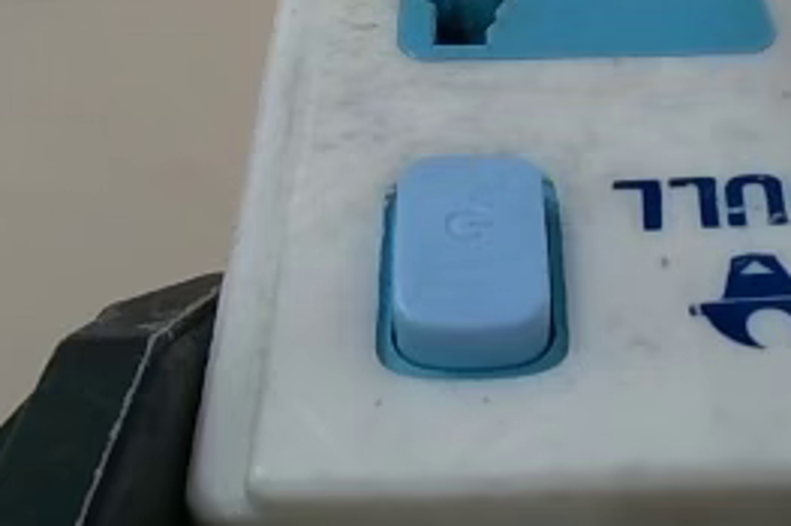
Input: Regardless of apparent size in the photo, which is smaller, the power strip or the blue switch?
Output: The blue switch
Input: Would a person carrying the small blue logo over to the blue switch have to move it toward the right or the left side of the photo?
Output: Left
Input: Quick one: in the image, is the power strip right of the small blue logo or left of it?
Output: Left
